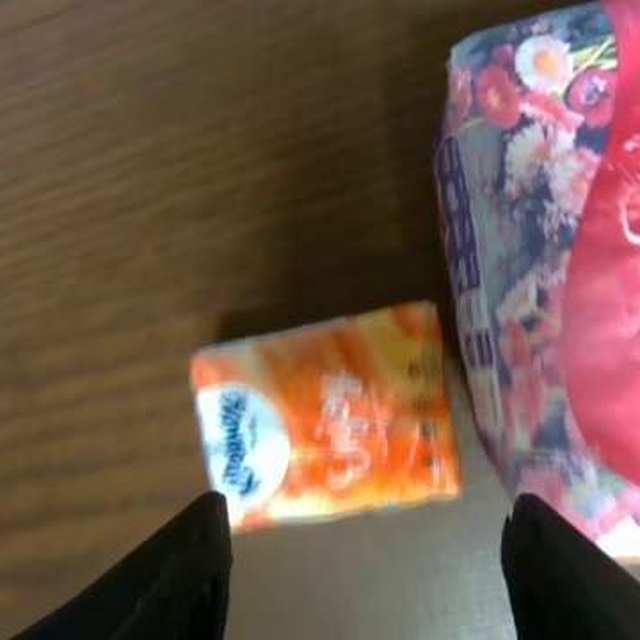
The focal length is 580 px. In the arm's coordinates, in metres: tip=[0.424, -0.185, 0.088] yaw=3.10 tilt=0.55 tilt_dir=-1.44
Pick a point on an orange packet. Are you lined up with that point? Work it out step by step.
Orange packet: pixel (329, 445)
Going straight down, the gripper lands at: (383, 463)
Error right in the image ≈ -0.015 m
Error up in the image ≈ 0.004 m
Image right, in the arm's axes = (cos(yaw), sin(yaw)) = (cos(3.10), sin(3.10)) = (-0.999, 0.042)
Image up, in the arm's axes = (-sin(yaw), cos(yaw)) = (-0.042, -0.999)
Move = error right · image right + error up · image up = -0.015 · (-0.999, 0.042) + 0.004 · (-0.042, -0.999) = (0.015, -0.005) m
New position = tip + move = (0.424, -0.185) + (0.015, -0.005) = (0.439, -0.190) m
Length of the move = √(0.015² + (-0.005)²) = 0.016 m
Lined up (within 0.02 m)? 0.016 < 0.02, so yes
